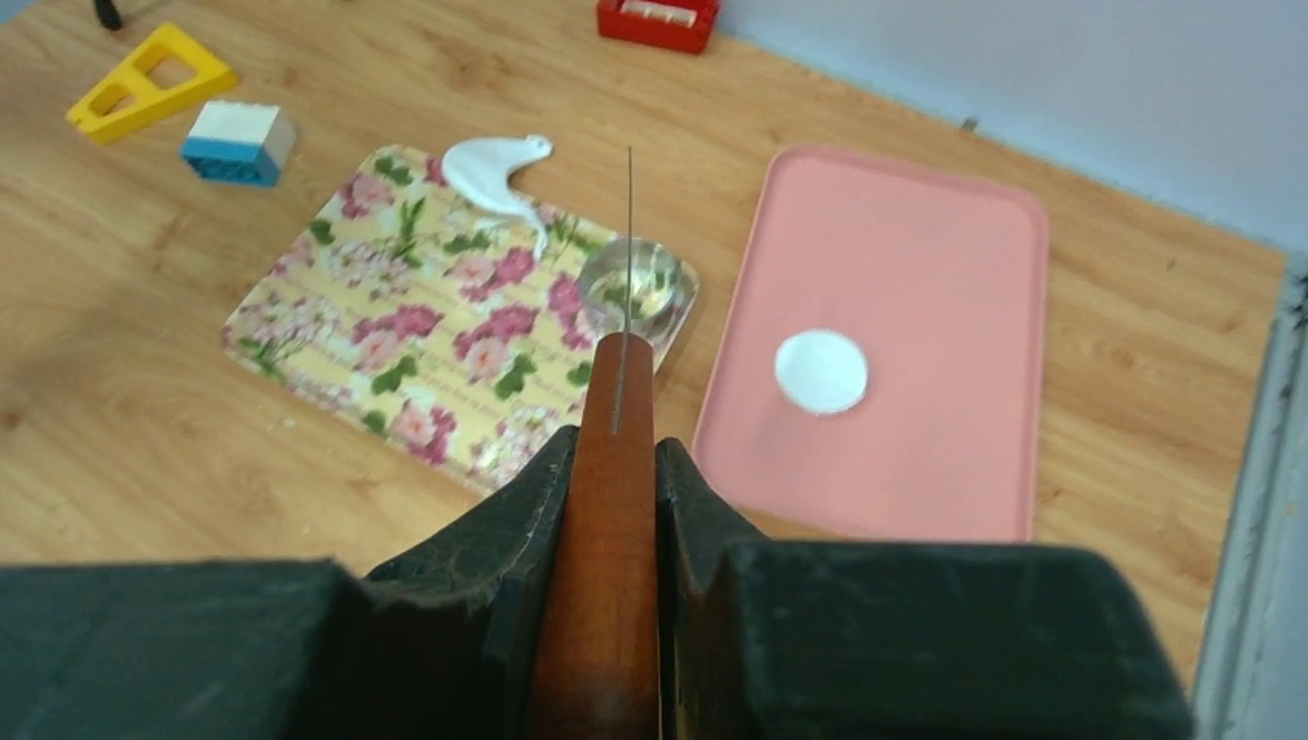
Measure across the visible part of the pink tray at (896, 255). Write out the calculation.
Physical size ≈ 22.1 cm
Edge pixels: (729, 318), (1040, 383)
Apparent size = √((1040 - 729)² + (383 - 318)²) = 318 px
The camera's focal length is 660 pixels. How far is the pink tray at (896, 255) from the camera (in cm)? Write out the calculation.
Distance = focal length × physical size / apparent size = 660 × 22.1 / 318 = 45.9 cm
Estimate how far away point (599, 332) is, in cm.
47.8
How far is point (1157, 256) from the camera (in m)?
0.508
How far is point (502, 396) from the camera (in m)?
0.462
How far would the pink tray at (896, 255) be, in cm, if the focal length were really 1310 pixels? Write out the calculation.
Distance = focal length × physical size / apparent size = 1310 × 22.1 / 318 = 91.0 cm
